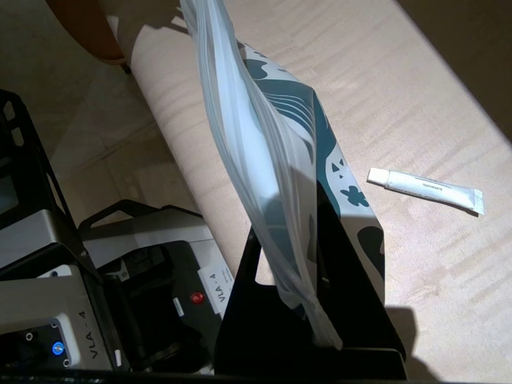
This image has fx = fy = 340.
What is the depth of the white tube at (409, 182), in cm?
21.8
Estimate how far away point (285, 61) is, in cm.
27.2
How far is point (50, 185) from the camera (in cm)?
52.9
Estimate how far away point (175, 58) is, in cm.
28.9
